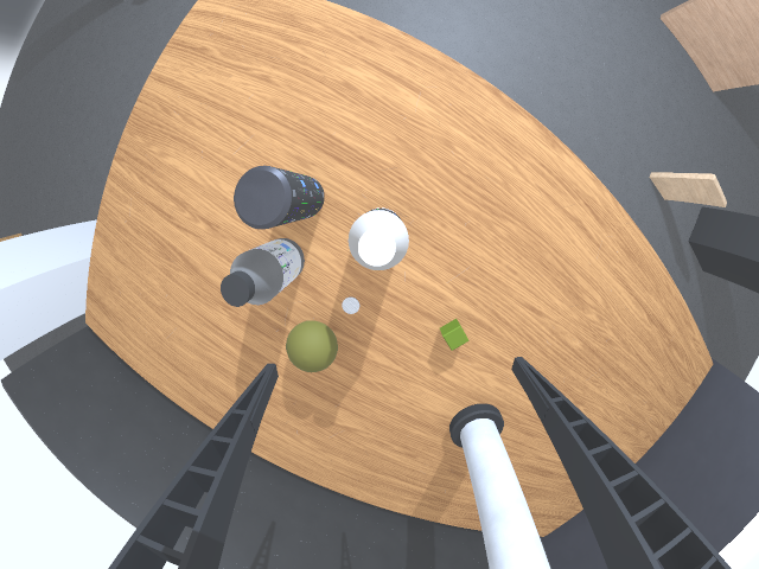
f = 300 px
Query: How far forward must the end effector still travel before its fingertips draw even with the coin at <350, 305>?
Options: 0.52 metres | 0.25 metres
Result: 0.25 metres
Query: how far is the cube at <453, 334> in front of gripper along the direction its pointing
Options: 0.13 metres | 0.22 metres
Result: 0.22 metres
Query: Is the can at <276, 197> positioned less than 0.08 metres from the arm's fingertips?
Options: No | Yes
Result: No
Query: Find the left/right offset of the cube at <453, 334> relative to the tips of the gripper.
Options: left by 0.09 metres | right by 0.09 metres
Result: right by 0.09 metres
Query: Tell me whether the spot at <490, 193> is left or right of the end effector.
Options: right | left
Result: right
